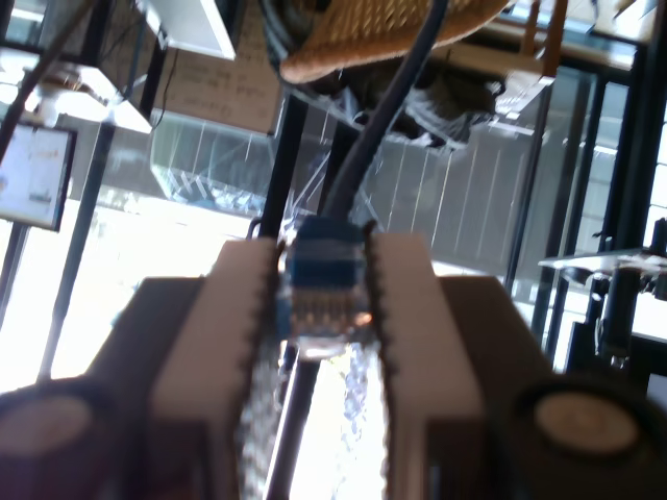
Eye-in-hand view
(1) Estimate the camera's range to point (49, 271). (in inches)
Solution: ~97.6 inches
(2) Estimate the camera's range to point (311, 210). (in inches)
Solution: ~116.2 inches
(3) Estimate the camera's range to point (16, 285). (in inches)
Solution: ~98.6 inches
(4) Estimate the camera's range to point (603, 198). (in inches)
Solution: ~105.2 inches
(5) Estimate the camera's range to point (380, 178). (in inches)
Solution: ~116.1 inches
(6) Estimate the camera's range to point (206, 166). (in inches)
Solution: ~108.0 inches
